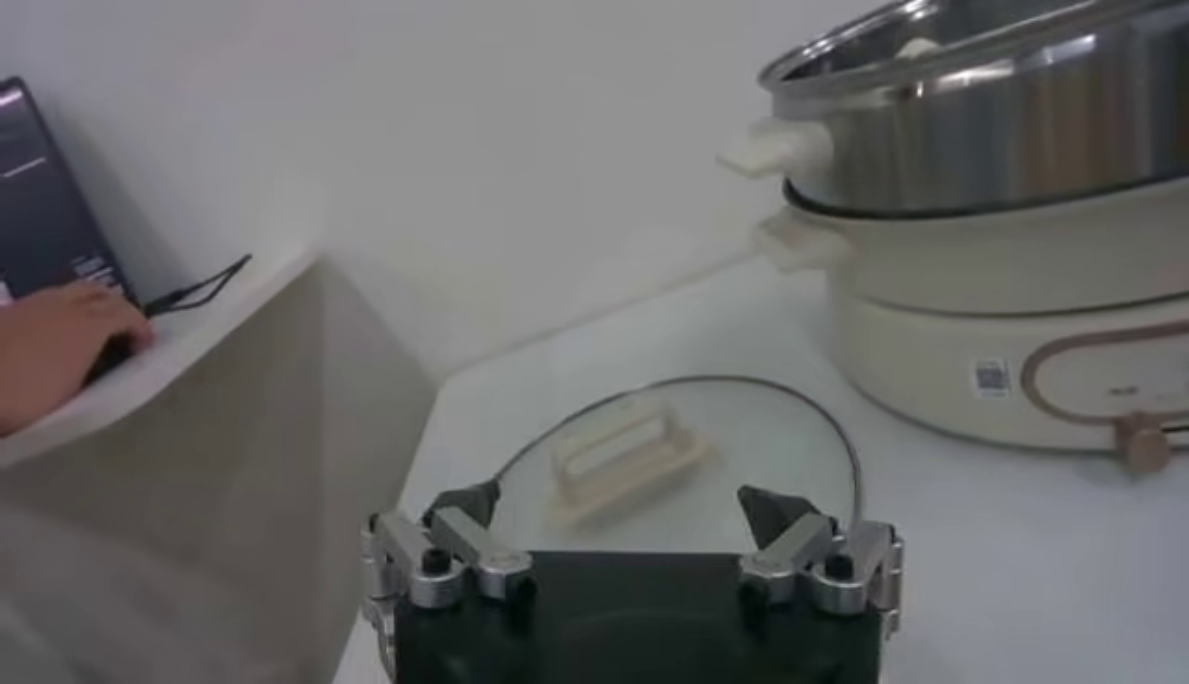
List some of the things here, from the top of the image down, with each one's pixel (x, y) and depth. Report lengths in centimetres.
stainless steel steamer pot: [909, 108], 26.7 cm
cream electric cooker: [993, 196], 26.3 cm
black cable: [173, 302], 66.0 cm
glass lid: [660, 467], 39.3 cm

